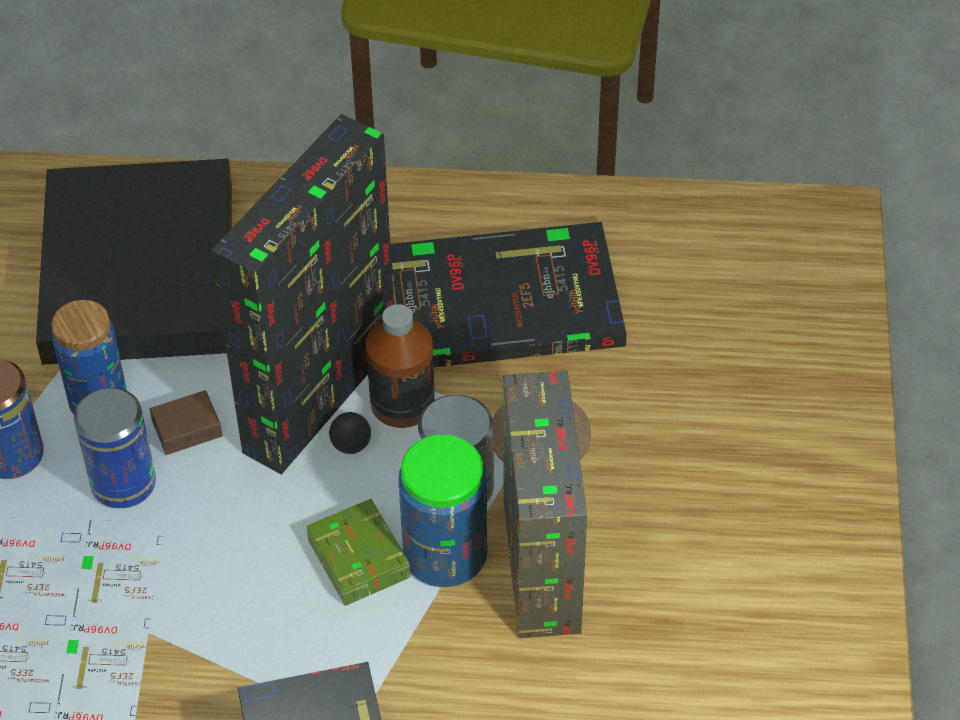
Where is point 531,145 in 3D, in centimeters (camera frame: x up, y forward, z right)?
(35.9, 378.7, 8.6)

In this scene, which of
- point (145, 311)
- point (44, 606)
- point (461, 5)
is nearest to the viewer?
point (44, 606)

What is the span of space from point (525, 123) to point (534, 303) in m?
1.45

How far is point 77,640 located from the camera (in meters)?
2.18

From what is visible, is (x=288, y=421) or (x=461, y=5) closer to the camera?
(x=288, y=421)

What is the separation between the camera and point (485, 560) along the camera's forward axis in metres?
2.22

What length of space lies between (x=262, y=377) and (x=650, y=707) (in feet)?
1.59

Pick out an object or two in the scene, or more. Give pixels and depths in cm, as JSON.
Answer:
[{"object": "box", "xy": [358, 552], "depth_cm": 220.6}, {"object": "bottle", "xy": [399, 368], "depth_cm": 225.6}]

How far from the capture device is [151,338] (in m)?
2.37

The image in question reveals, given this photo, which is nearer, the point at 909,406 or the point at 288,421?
the point at 288,421

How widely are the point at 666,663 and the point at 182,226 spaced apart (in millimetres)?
725

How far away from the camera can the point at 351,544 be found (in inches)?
87.06

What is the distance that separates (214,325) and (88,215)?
0.21 metres

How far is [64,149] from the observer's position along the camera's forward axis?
3.79 meters

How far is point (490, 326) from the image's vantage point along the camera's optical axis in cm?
239.0

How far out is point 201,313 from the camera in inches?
93.62

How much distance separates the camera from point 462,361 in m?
2.38

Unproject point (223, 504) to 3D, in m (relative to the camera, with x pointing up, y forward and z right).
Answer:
(-0.145, 2.277, -0.258)
